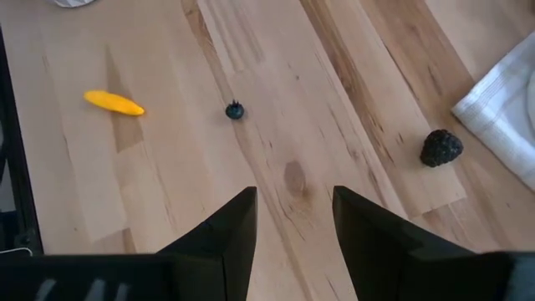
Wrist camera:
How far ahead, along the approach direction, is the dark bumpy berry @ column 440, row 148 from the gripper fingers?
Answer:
7.5cm
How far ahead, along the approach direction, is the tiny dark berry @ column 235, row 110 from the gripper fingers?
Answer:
12.6cm
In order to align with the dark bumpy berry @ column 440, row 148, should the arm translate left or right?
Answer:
Right
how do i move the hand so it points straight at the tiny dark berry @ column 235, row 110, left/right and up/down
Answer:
4.2cm left, then 0.8cm up
